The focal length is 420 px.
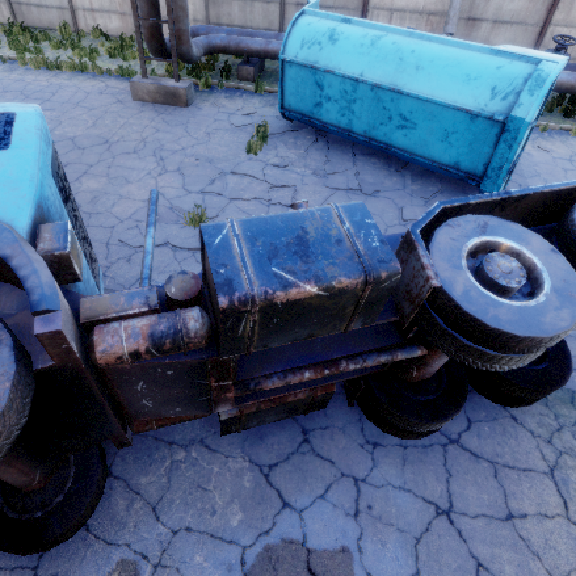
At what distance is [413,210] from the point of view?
8749mm

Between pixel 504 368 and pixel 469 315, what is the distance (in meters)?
0.72

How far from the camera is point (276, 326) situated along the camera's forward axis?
128 inches

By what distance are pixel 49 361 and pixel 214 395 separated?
1407 mm

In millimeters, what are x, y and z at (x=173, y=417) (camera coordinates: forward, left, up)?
(4666, 1253, -1386)

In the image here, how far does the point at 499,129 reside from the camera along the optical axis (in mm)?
7755

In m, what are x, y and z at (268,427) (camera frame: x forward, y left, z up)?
(5.40, 0.26, -1.69)

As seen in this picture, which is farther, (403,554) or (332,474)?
(332,474)

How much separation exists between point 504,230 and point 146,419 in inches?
158

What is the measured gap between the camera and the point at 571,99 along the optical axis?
13.3 m

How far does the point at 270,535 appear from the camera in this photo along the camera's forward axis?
4620 mm

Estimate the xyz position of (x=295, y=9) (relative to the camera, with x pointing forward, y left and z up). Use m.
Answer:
(14.11, -0.27, 9.97)

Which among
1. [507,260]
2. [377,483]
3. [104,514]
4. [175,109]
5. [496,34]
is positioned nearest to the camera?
[507,260]

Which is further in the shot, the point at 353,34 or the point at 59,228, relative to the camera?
the point at 353,34

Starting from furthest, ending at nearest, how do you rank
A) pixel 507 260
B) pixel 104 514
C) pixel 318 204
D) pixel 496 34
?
pixel 496 34, pixel 318 204, pixel 104 514, pixel 507 260

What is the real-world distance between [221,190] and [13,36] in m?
13.1

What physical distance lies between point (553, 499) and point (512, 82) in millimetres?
6624

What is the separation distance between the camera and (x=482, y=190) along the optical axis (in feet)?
28.6

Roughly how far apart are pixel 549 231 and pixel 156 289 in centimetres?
407

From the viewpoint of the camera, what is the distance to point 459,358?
3713mm

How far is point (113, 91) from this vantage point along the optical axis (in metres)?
12.2

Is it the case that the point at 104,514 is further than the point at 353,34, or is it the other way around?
the point at 353,34

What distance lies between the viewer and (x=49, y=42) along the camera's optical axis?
1455cm
